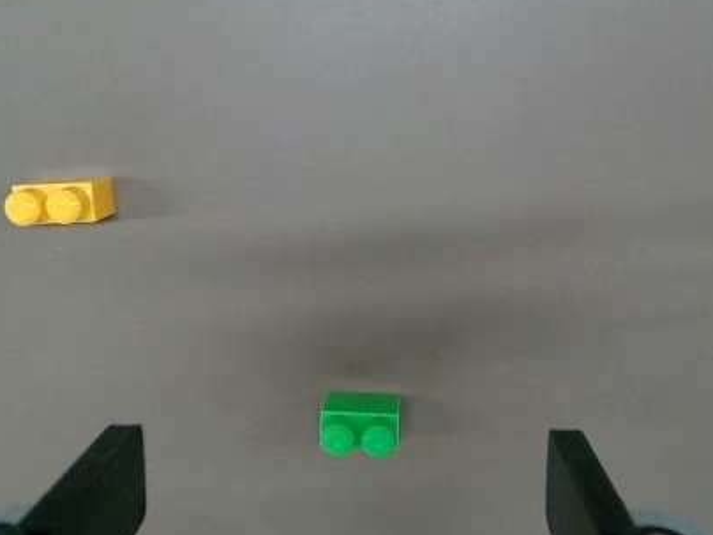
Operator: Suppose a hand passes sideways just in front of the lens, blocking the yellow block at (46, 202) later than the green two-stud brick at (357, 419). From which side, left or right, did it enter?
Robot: Right.
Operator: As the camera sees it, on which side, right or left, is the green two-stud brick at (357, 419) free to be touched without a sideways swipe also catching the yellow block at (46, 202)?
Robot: Right.
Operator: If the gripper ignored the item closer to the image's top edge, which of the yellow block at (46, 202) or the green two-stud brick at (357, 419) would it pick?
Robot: The green two-stud brick.
